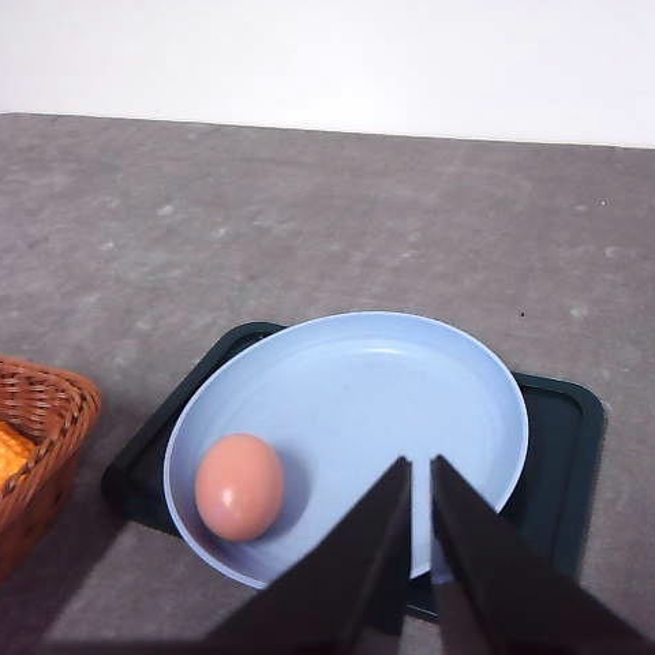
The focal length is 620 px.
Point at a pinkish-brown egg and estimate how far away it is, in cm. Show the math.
Pixel: (238, 481)
Endpoints: (239, 434), (239, 541)
Apparent size = 541 - 434 = 107 px
Actual size: about 5.2 cm
Distance from the camera = focal length * actual size / apparent size = 620 * 5.2 / 107 = 30.1 cm
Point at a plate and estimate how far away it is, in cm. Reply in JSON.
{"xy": [347, 392], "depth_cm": 39.2}
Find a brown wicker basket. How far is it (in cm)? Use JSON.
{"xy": [49, 403], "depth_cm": 34.6}
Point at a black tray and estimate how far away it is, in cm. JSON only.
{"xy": [547, 508], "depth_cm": 32.6}
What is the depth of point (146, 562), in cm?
32.3
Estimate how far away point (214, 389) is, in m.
0.379
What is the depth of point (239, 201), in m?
0.616
